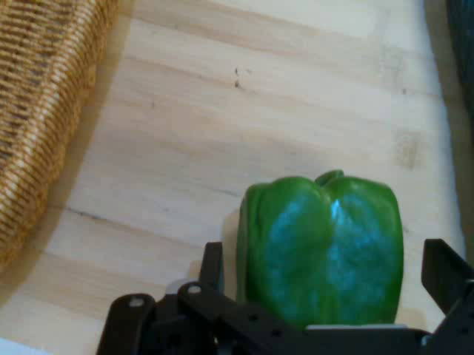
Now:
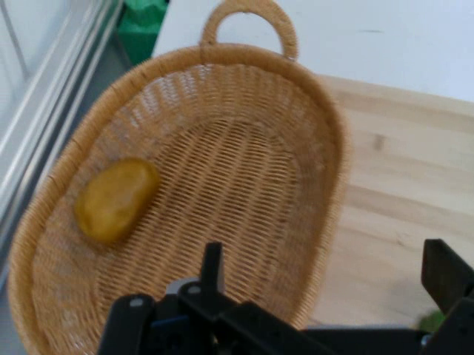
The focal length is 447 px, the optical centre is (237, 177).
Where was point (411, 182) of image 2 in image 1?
out of view
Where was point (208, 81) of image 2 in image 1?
out of view
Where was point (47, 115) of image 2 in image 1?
out of view
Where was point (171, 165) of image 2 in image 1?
out of view
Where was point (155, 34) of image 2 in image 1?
out of view
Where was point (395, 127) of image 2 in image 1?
out of view
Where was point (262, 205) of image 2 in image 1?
[12, 27]
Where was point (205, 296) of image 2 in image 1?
on the gripper
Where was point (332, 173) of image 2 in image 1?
out of view
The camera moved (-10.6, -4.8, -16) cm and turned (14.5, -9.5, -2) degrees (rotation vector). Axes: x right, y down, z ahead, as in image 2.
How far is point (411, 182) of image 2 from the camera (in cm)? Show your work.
Match in image 1: out of view, so can't triangulate
Depth: about 44.5 cm
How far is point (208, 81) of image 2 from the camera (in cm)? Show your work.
Match in image 1: out of view, so can't triangulate
Depth: about 50.5 cm
